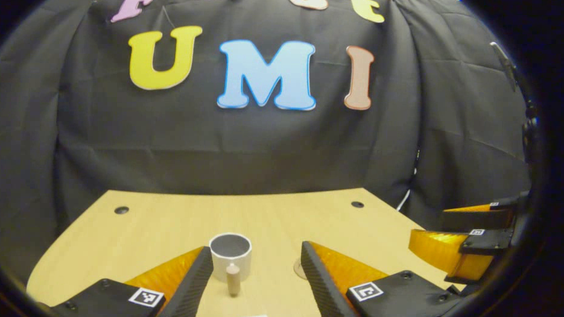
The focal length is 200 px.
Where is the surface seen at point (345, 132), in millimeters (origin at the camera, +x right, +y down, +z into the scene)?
(293, -130, 838)

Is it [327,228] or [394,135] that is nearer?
[327,228]

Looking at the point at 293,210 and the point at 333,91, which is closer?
the point at 293,210

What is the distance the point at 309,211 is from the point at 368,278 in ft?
1.969

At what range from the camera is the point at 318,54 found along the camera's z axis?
29.11 inches

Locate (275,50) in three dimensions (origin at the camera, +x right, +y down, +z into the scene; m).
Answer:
(-0.009, -0.517, 0.703)

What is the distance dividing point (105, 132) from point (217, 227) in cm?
74.3

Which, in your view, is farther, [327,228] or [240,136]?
[240,136]

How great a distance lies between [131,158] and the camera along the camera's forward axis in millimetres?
668

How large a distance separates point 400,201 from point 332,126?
2.230 ft

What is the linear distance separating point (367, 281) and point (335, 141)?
2.605 feet

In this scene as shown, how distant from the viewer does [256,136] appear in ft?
2.503

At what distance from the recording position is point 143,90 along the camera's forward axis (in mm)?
626

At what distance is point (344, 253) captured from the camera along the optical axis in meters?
0.445

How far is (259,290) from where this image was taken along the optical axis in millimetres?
301

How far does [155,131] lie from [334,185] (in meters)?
0.841

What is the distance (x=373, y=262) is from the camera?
40.2 centimetres

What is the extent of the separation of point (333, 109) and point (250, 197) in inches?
21.60

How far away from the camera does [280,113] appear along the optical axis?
0.767 metres

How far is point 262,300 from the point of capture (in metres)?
0.273

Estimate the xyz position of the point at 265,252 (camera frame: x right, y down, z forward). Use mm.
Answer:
(-34, 266, 428)
